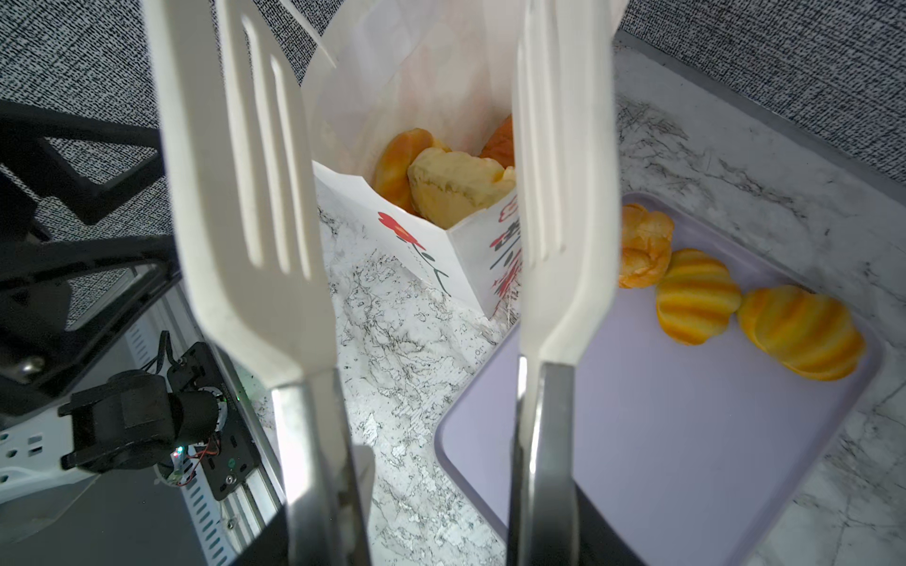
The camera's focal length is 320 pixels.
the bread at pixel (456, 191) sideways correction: 0.009 m right
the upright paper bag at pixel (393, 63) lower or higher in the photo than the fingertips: higher
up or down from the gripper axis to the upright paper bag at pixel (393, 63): up
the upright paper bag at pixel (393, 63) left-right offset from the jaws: 0.037 m left
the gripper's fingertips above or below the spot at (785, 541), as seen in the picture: above
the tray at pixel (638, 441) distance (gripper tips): 0.322 m
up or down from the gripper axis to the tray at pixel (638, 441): down
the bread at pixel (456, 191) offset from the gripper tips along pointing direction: 0.173 m
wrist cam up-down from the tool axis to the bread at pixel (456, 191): 0.034 m up
